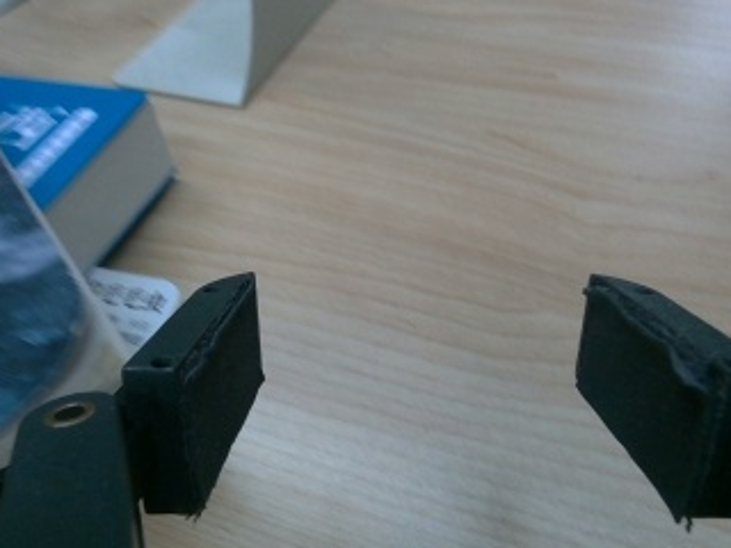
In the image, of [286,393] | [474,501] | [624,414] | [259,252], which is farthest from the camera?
[259,252]

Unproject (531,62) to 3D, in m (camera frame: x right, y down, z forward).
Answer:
(0.090, -0.115, 0.266)

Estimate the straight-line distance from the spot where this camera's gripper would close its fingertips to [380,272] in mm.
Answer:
75

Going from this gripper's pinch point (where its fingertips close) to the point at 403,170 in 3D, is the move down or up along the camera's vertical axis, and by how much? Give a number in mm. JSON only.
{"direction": "up", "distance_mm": 52}

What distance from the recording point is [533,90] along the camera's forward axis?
0.251m

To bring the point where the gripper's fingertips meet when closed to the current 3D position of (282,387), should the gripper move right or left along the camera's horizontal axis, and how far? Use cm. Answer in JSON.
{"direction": "left", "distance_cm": 3.8}

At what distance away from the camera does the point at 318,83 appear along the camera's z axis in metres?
0.264

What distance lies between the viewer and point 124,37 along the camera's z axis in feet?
1.001

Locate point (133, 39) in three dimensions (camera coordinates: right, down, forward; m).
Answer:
(-0.141, -0.143, 0.303)

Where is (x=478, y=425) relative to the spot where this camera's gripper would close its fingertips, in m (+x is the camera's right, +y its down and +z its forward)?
(0.023, 0.040, 0.038)

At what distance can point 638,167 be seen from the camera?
0.214m

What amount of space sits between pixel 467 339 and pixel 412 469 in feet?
0.155

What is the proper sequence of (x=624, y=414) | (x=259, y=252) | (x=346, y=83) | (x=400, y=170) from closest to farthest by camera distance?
(x=624, y=414) < (x=259, y=252) < (x=400, y=170) < (x=346, y=83)

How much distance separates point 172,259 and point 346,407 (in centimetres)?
9.4

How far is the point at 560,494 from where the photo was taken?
0.451 ft

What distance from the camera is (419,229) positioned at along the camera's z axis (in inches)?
7.81

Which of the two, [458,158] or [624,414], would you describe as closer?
[624,414]

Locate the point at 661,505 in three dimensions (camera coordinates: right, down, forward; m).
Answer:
(0.082, 0.064, 0.134)

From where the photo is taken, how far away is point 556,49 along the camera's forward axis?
273 mm

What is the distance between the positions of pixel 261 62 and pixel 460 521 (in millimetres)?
231

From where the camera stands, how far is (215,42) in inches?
11.49

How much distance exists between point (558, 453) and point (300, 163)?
0.516ft

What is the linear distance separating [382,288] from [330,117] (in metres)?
0.106

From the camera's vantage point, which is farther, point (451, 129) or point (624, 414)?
point (451, 129)

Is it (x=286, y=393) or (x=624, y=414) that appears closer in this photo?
(x=624, y=414)

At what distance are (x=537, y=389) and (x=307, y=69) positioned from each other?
0.208 metres

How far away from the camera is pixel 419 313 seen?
0.573 feet
